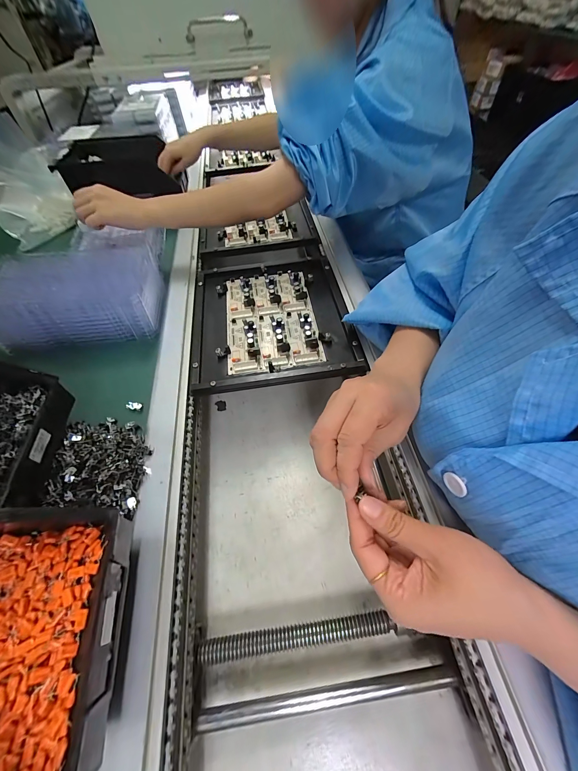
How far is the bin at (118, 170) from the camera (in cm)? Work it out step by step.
Edge pixels: (65, 182), (180, 175)
True size ≈ 24.3 cm
Apparent size = √((180 − 65)² + (182 − 175)²) = 115 px
Focal length ≈ 290 px
Depth = focal length × true size ÷ apparent size = 290 × 24.3 ÷ 115 = 61.3 cm
